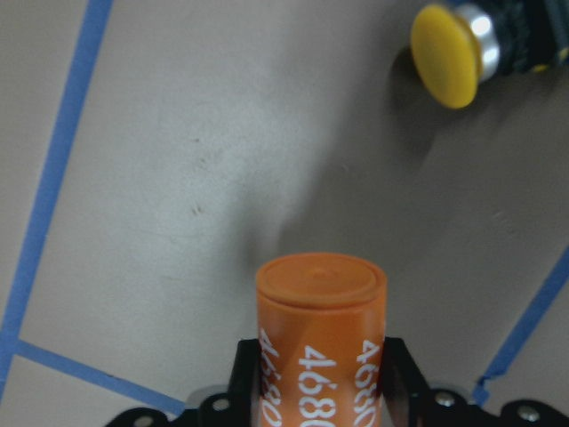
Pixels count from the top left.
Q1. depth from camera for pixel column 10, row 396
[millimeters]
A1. That's 225 millimeters.

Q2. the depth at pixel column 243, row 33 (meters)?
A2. 0.174 meters from the camera.

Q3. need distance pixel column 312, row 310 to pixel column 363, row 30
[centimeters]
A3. Around 11.8 centimeters, point to point.

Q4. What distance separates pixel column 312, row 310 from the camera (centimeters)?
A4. Around 12.9 centimeters.

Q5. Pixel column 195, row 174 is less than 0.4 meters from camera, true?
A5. yes

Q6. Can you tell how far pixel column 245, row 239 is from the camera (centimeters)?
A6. It's roughly 19.9 centimeters from the lens.

